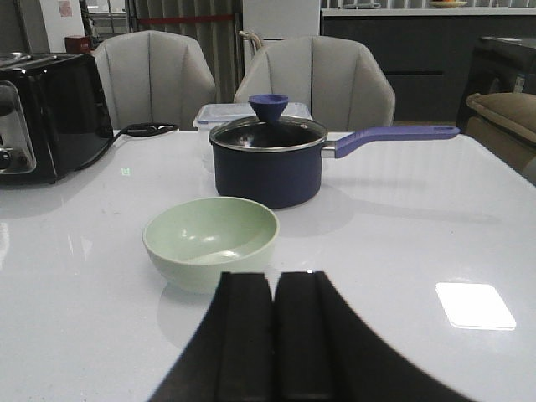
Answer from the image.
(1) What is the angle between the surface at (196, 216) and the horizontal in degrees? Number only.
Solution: 82
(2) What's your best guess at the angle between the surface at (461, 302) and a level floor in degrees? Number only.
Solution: 1
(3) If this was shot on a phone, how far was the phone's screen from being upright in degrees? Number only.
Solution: 25
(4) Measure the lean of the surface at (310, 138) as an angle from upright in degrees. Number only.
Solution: 86
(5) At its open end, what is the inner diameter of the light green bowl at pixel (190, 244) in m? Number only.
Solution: 0.132
